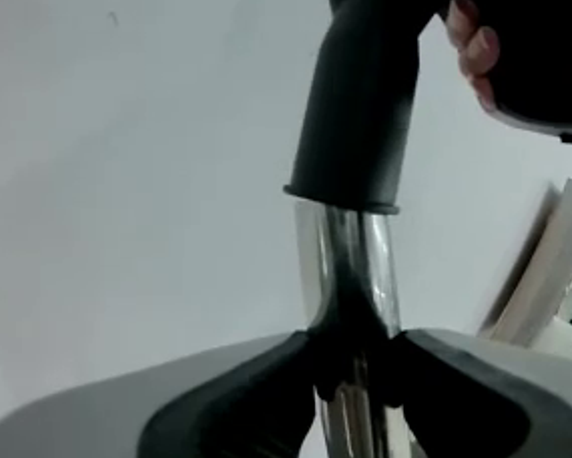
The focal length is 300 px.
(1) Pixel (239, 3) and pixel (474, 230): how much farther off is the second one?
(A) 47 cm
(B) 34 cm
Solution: (B)
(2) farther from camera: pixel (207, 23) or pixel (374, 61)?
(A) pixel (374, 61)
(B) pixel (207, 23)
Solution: (B)
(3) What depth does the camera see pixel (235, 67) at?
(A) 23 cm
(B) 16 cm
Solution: (A)
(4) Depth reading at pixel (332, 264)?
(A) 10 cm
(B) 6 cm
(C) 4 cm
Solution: (A)
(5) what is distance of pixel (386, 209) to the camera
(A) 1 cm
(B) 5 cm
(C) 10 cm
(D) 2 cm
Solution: (C)
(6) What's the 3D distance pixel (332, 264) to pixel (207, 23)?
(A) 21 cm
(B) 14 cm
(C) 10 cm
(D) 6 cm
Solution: (A)
